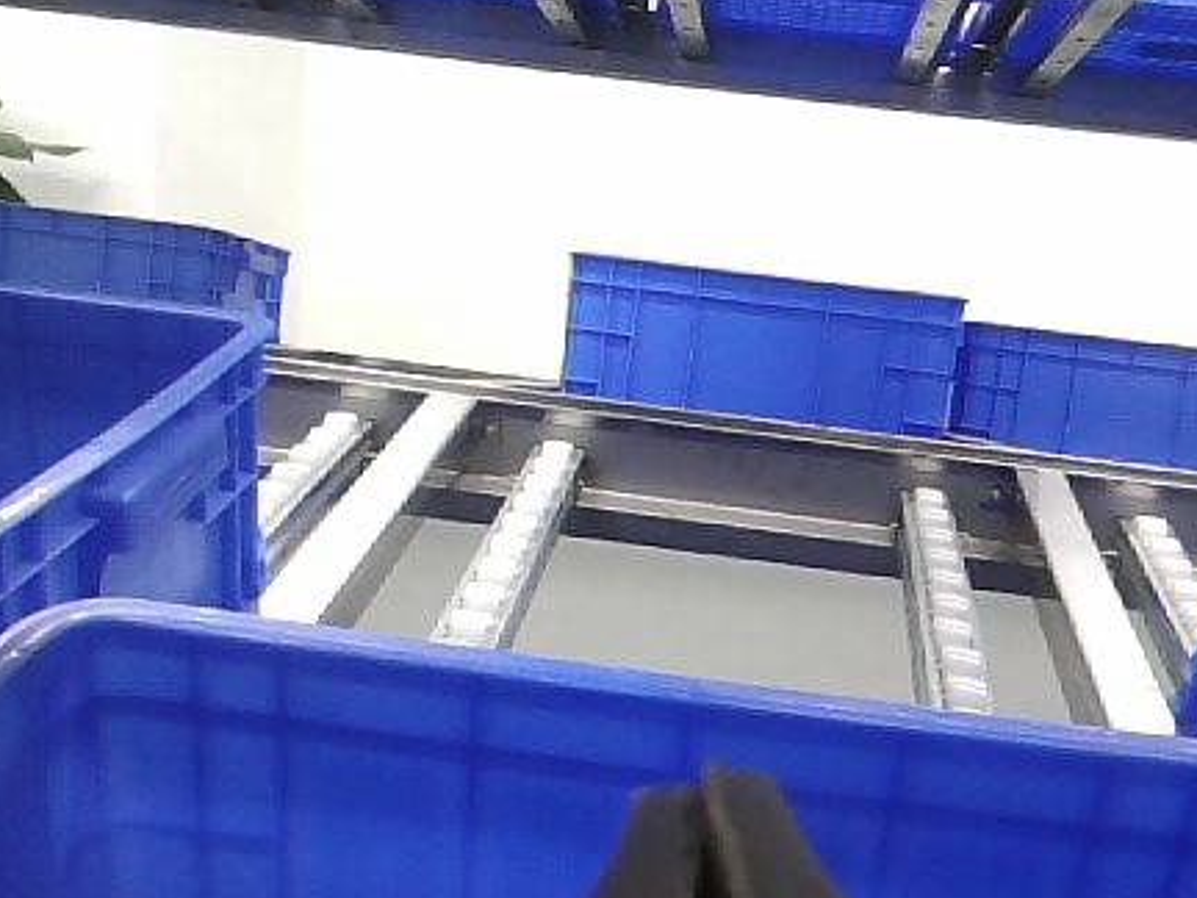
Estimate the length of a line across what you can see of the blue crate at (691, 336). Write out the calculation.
Physical size: about 36.5 cm
Edge pixels: (570, 323), (952, 369)
Size in the image = sqrt((952 - 570)^2 + (369 - 323)^2) = 385 px
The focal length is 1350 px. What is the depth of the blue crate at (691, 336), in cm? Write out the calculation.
Distance from the camera = focal length * physical size / size in the image = 1350 * 36.5 / 385 = 128.0 cm
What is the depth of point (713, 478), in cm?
102.2
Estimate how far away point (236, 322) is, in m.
0.700
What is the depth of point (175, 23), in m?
1.704
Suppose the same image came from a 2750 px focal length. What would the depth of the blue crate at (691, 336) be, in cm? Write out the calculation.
Distance from the camera = focal length * physical size / size in the image = 2750 * 36.5 / 385 = 260.7 cm
